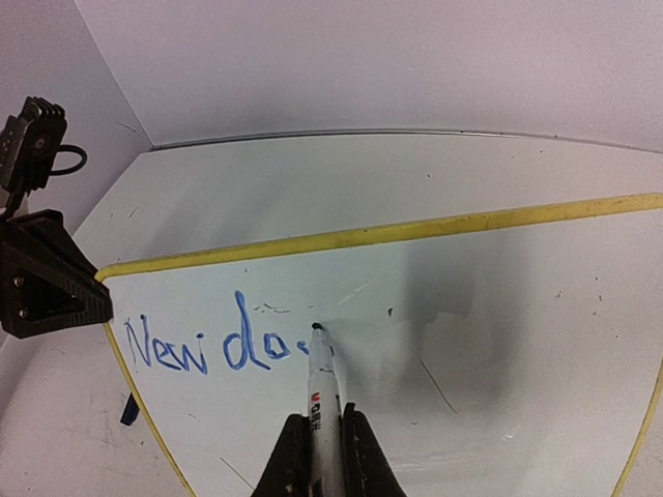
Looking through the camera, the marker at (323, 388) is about 4 inches away.
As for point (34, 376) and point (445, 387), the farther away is point (34, 376).
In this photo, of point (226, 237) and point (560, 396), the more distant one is point (226, 237).
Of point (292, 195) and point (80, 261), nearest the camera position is point (80, 261).
